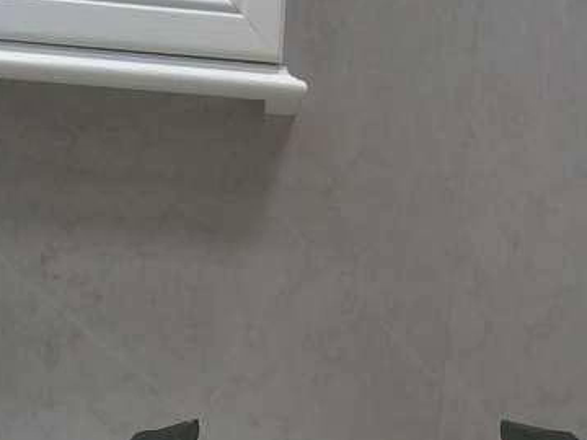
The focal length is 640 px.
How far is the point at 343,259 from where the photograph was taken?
0.607m

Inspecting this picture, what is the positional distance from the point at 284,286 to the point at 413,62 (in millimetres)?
241

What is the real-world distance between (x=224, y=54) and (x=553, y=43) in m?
0.327

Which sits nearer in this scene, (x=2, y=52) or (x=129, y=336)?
(x=2, y=52)

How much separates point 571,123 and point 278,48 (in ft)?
1.022

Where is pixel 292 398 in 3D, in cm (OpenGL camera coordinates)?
(-0.2, -17.6, -61.0)

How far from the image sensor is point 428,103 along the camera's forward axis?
60.4 cm

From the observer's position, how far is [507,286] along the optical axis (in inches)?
24.38

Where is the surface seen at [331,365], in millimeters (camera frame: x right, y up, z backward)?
(37, -143, -611)

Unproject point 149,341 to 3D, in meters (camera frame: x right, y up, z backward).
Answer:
(-0.138, -0.116, -0.600)

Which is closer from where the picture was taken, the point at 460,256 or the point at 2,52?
the point at 2,52

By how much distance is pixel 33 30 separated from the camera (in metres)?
0.471

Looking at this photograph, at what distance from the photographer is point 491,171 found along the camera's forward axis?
61.2 cm

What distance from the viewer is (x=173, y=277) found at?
598 millimetres

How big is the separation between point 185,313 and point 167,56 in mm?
238

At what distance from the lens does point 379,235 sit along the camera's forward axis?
0.608 metres

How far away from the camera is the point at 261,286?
60.3 cm

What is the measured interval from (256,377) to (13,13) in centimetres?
36.6

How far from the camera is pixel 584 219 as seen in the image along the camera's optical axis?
621mm

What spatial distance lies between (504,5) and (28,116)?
1.467 ft
